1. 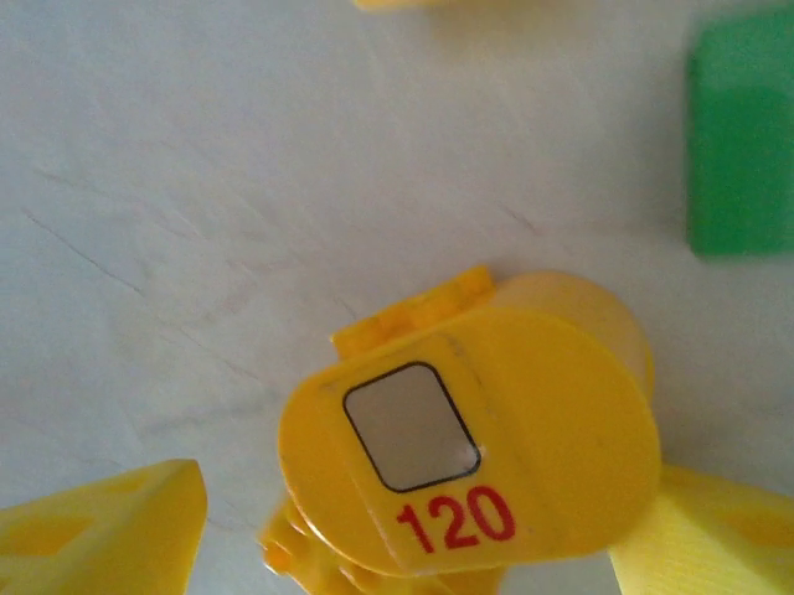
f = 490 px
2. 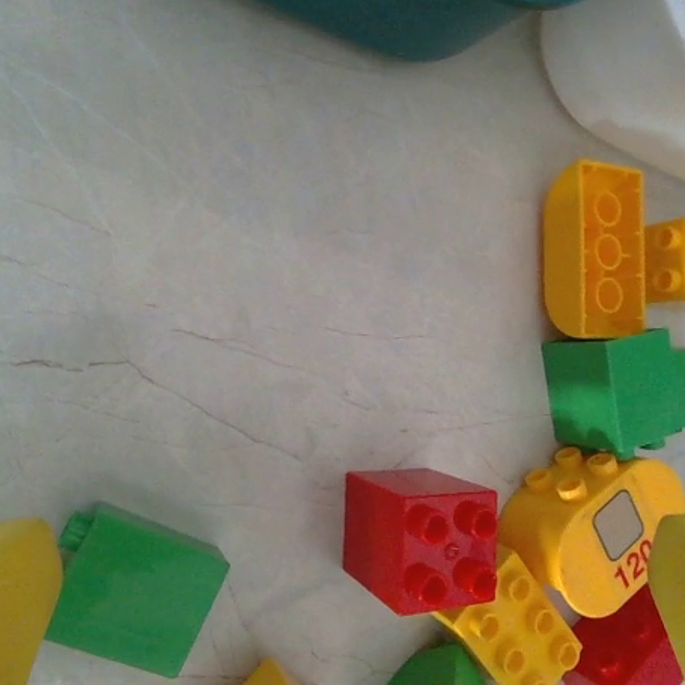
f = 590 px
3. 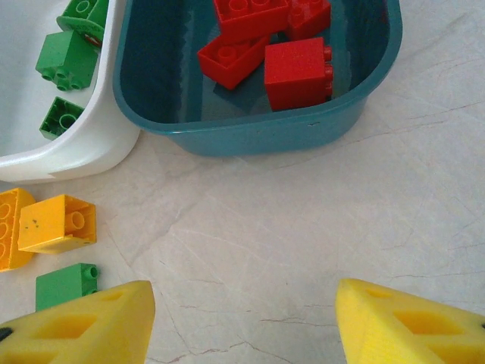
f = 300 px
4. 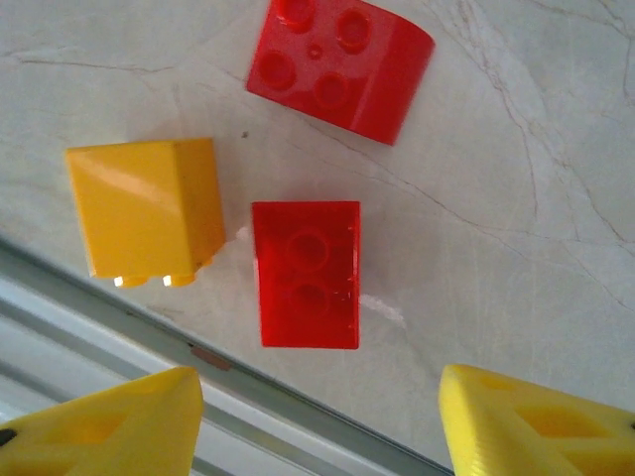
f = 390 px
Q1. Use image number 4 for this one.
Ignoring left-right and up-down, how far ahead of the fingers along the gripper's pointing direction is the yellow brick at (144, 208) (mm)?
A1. 33 mm

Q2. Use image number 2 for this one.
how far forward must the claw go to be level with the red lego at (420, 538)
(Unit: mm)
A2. 47 mm

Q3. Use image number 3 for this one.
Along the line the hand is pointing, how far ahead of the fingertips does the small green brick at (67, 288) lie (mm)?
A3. 81 mm

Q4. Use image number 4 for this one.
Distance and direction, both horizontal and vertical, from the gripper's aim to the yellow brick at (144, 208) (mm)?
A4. 49 mm to the left; 32 mm up

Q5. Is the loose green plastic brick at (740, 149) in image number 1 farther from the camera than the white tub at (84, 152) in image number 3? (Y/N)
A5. N

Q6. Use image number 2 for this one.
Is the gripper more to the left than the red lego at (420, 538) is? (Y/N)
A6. Y

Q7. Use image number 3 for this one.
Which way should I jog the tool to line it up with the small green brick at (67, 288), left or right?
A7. Left

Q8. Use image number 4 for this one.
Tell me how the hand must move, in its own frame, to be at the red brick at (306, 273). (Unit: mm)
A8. 4 mm to the left; 12 mm up; 33 mm forward

